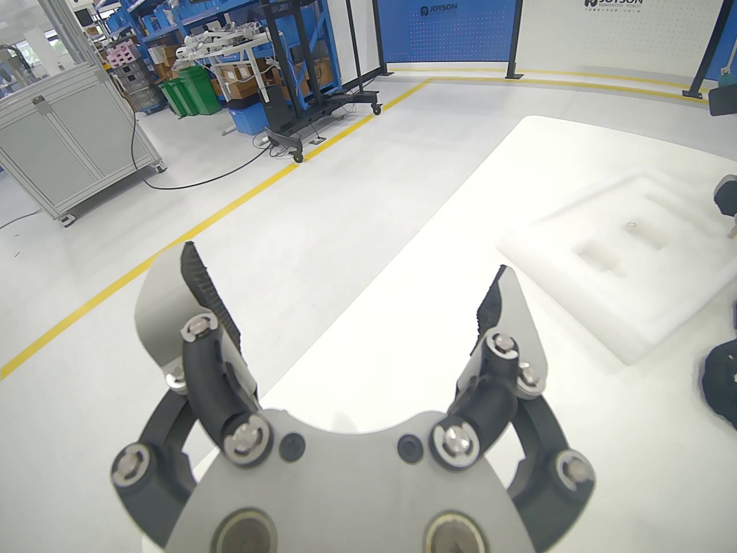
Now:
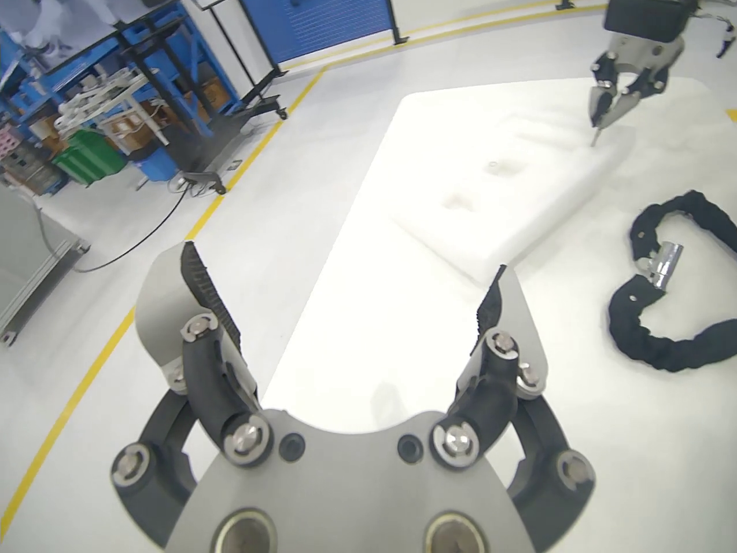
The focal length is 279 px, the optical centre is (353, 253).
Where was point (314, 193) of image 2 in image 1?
[384, 188]
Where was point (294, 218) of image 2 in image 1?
[359, 204]
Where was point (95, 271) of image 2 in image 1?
[162, 191]
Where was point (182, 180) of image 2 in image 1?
[266, 139]
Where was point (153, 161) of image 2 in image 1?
[247, 114]
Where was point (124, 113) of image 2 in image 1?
[238, 63]
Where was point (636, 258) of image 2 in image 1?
[736, 327]
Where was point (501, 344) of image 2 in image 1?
on the gripper
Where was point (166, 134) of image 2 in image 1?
[269, 93]
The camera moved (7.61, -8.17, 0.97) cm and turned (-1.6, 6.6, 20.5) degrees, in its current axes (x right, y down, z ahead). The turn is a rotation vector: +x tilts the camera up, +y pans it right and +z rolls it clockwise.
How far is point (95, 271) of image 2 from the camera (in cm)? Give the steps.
In image 1: (162, 191)
Lens distortion: too large to triangulate
Depth ≈ 193.0 cm
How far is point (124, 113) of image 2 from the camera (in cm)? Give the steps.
In image 1: (238, 63)
Lens distortion: too large to triangulate
Depth ≈ 218.0 cm
